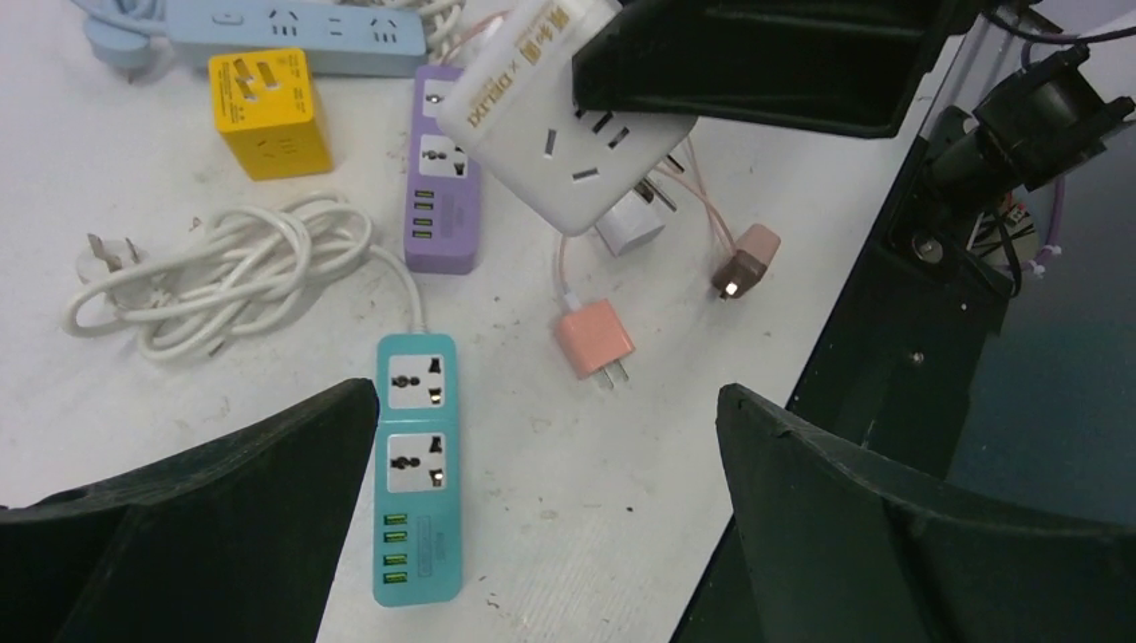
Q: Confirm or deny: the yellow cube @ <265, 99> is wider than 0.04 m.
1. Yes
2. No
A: 1.
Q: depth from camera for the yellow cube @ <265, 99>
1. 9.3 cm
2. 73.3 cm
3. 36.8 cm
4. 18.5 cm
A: 3.
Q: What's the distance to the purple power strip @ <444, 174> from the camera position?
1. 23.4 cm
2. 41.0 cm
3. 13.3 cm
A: 2.
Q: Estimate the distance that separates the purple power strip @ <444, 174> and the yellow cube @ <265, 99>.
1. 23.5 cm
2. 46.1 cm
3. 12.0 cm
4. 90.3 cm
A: 3.
